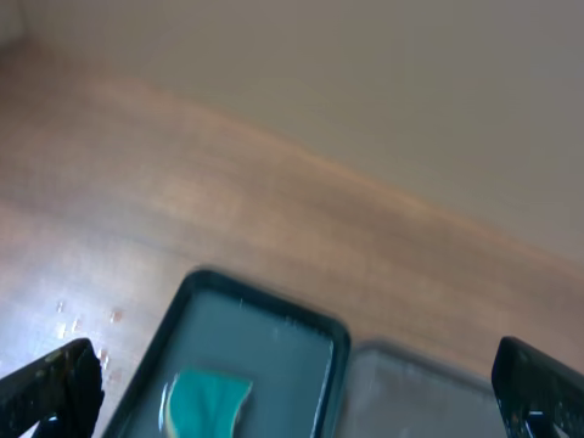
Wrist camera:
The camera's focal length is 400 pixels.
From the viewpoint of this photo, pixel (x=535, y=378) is 7.7 centimeters away.
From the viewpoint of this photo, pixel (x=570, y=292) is 58.5 centimeters away.
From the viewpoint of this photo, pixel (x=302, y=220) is 53.9 centimeters away.
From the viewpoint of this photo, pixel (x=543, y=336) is 52.7 centimeters away.
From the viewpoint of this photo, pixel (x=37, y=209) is 45.3 centimeters away.
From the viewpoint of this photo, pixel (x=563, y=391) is 6.9 centimeters away.
